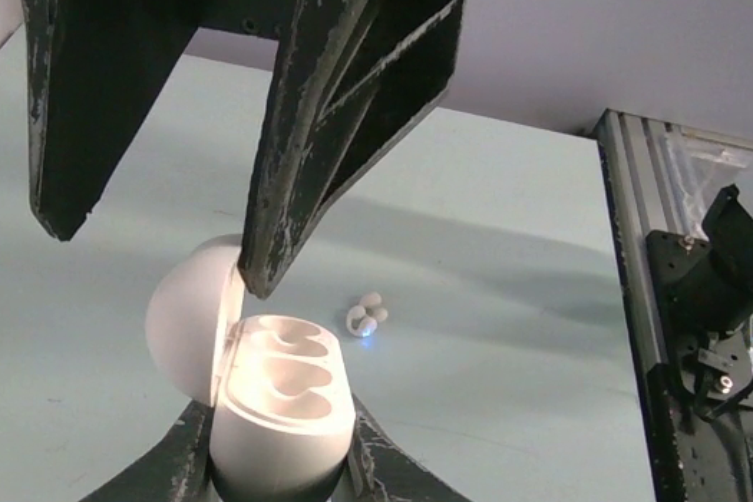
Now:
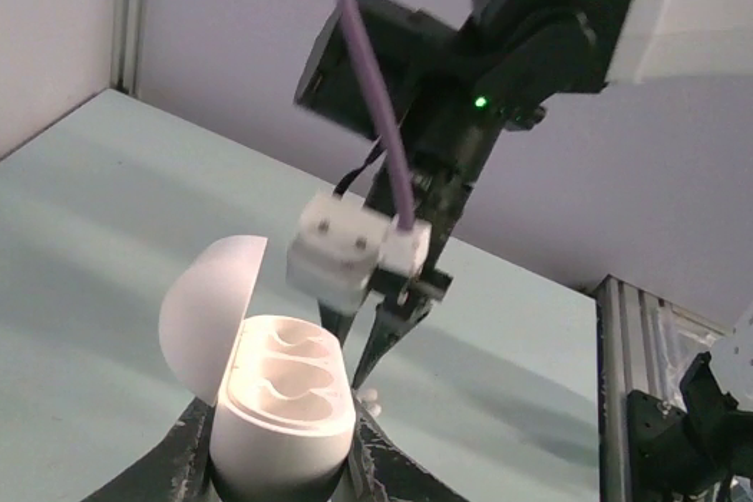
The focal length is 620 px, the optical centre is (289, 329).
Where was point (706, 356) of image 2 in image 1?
[732, 190]
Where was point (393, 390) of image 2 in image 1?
[395, 292]
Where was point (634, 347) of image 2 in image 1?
[645, 183]
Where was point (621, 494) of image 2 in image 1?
[653, 345]
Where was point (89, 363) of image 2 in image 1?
[69, 339]
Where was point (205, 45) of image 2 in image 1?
out of view
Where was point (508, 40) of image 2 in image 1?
moved
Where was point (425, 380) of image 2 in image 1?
[427, 274]
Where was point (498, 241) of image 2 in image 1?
[480, 99]
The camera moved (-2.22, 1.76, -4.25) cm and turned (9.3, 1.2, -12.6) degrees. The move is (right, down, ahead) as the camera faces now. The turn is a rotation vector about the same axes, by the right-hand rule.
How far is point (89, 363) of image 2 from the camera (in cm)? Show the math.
Match in image 1: (69, 339)
Lens distortion: small
Corrected for the turn = (69, 339) rotated by (-9.3, -1.2, 12.6) degrees = (44, 389)
Shift in x = 44 - 89 = -45 px
Pixels from centre = 44 - 289 = -245 px
Depth = (focal length * move right - pixels from centre * move ahead) / shift = (620 * (-2.22) - (-245) * (-4.25)) / (-45) = (-1376.4 - 1041.25) / (-45) = -2417.65 / (-45) = 53.7 cm
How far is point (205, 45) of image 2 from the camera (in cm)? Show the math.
Match in image 1: out of view, so can't triangulate
Estimated depth ≈ 81.0 cm
